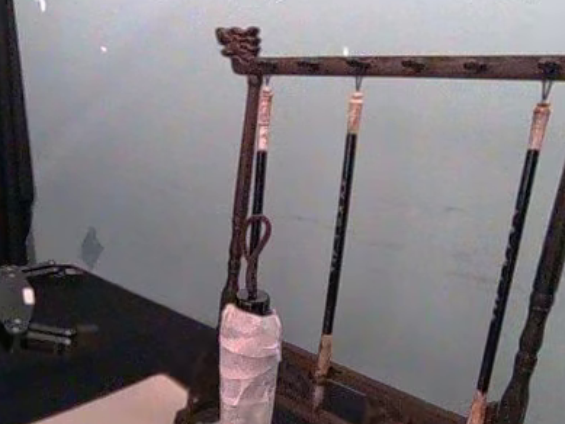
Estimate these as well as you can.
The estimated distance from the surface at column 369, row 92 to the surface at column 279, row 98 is 114 mm.
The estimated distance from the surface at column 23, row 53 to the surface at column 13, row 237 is 341 mm.
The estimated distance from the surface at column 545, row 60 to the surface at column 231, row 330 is 289 mm.
